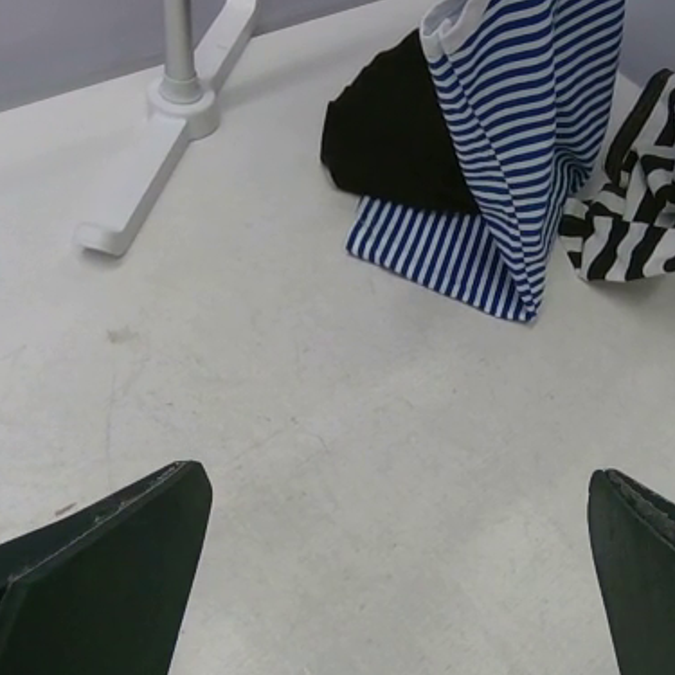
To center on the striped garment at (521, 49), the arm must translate right.
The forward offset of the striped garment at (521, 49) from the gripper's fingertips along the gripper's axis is 32.0 centimeters.
